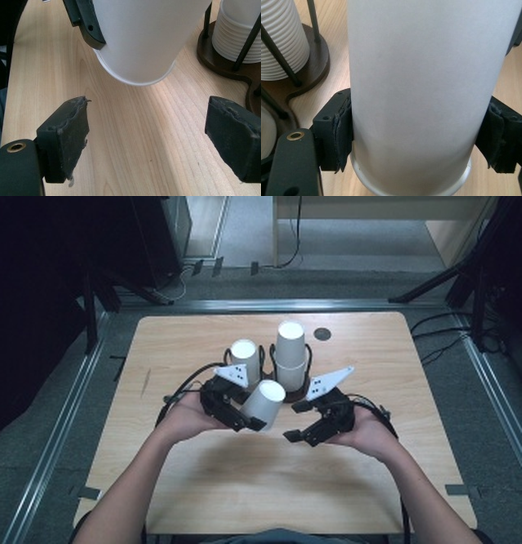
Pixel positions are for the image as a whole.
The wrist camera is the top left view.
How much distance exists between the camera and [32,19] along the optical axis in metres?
0.372

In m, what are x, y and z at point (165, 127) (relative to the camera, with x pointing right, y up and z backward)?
(0.039, -0.033, -0.201)

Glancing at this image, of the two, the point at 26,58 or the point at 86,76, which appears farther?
the point at 26,58

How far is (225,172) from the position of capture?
0.167 metres

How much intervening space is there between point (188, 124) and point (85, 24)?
0.477ft

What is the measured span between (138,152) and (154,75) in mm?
94

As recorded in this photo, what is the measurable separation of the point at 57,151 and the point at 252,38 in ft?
0.618

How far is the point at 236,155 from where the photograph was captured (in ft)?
0.244

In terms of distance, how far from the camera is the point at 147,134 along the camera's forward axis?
0.657 ft

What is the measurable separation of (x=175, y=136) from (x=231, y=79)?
101 mm

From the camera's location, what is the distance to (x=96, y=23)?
119 mm

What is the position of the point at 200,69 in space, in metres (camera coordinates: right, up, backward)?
(0.091, 0.037, -0.231)

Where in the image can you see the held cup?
(143, 37)

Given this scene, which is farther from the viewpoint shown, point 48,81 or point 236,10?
point 48,81

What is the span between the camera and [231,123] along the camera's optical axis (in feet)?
0.254

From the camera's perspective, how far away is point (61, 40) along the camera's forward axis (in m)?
0.318

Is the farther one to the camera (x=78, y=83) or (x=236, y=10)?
(x=78, y=83)

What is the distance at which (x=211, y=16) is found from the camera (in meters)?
0.278
